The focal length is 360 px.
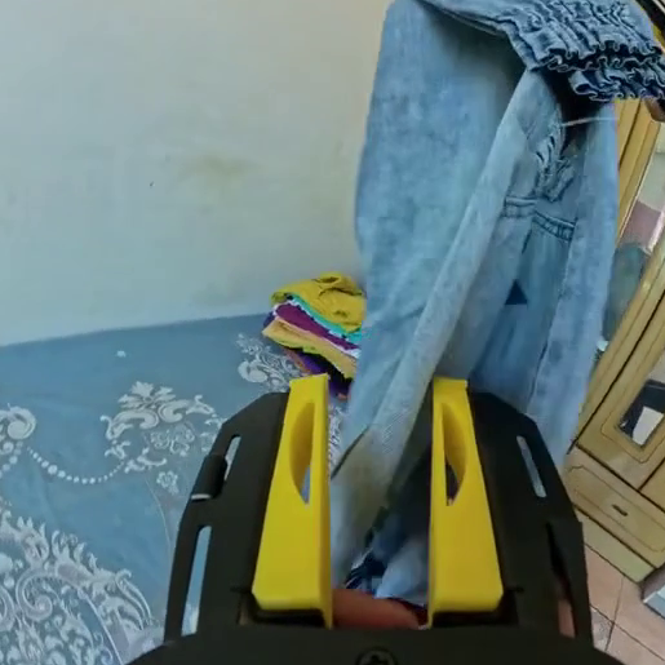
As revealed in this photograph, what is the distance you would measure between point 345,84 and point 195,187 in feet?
2.352

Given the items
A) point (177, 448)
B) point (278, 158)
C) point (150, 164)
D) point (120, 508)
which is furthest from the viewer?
point (278, 158)

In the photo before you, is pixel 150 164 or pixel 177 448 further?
pixel 150 164

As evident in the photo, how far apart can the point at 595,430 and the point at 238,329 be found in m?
1.882

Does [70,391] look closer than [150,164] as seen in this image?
Yes

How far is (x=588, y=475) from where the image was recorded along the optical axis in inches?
62.56

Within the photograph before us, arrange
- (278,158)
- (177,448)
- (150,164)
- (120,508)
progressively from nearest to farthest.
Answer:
(120,508) < (177,448) < (150,164) < (278,158)

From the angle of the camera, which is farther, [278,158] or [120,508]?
[278,158]

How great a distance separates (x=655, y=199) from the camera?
136.8cm

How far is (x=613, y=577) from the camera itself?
1367mm

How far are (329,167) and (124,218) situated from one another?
824 mm

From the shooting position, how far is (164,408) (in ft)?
2.921

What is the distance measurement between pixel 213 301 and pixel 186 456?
76.0cm

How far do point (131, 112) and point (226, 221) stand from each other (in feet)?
1.678

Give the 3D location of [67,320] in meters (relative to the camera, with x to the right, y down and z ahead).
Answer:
(-0.866, -0.070, 1.027)

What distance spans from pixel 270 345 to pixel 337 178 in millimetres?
763

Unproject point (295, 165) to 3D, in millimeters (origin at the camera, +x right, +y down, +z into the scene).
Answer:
(-154, -649, 1356)

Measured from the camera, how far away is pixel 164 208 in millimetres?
1111

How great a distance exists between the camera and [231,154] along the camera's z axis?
1176 millimetres

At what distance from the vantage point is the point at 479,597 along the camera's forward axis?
0.052 meters

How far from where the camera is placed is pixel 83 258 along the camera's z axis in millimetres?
996

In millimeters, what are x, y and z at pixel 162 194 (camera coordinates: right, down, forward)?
(-551, -456, 1084)

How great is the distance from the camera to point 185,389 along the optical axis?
0.989 m
